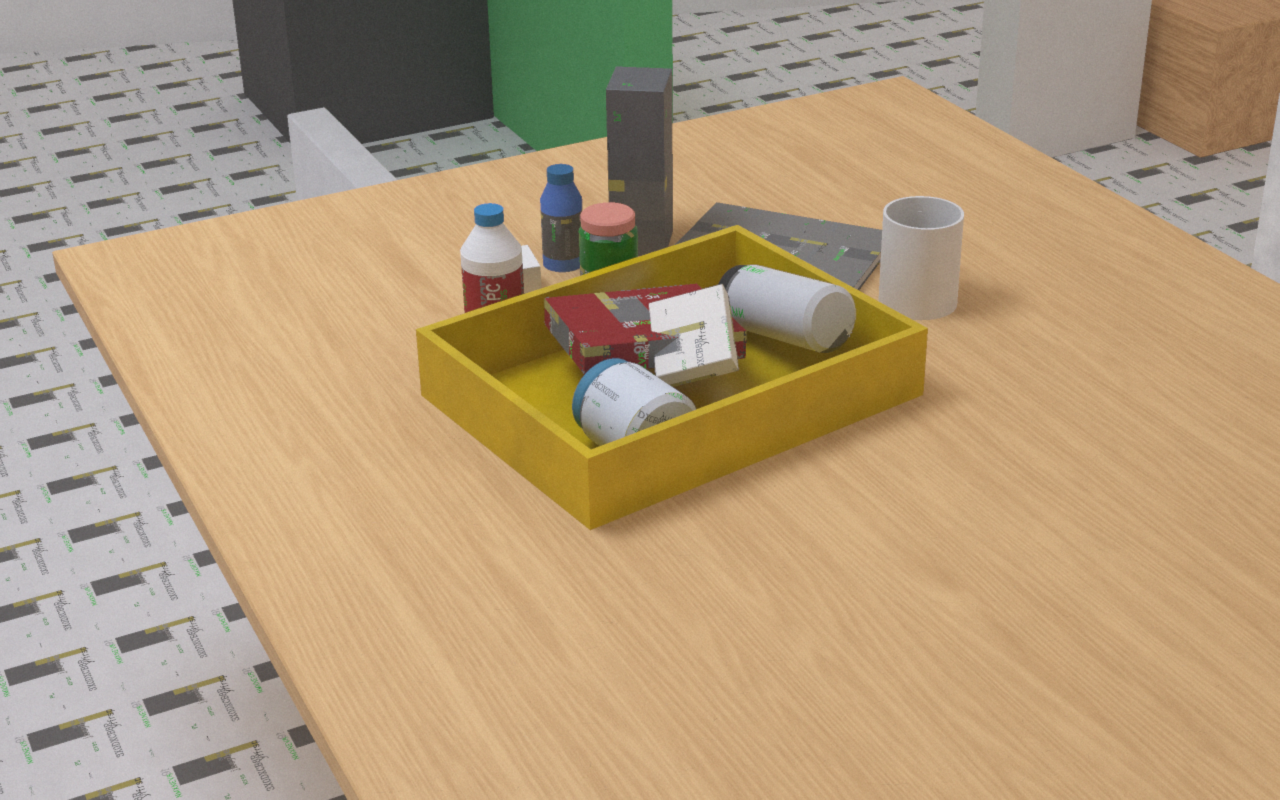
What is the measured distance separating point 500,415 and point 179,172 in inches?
101.29

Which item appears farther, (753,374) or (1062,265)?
(1062,265)

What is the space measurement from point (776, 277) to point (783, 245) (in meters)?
0.251

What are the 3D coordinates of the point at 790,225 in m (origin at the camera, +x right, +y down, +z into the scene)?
(0.174, -0.202, 2.201)

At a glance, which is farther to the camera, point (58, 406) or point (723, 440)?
point (58, 406)

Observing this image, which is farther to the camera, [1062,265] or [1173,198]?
[1173,198]

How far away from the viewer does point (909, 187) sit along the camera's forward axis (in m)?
2.323

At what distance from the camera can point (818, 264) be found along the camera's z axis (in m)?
2.111

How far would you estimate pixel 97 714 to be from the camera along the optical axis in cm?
254.3

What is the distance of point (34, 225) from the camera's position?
3.902 m

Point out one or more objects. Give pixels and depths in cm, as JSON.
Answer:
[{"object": "jar", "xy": [790, 307], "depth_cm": 186.7}, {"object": "mug", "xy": [921, 256], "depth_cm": 198.5}]

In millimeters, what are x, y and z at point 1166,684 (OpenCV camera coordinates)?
(412, 223, 1488)

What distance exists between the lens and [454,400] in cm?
183.7

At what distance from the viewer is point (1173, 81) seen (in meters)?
4.132

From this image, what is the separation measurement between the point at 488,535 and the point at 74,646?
1.213 m

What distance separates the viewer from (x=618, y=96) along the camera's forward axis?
6.802 ft

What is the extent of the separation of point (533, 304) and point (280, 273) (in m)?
0.373

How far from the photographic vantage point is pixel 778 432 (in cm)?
178.0
